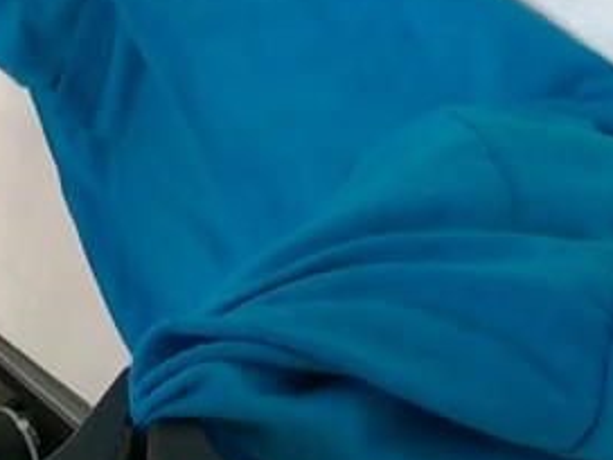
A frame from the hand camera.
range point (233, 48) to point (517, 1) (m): 0.12
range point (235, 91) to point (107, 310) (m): 0.21
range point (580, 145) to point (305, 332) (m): 0.10
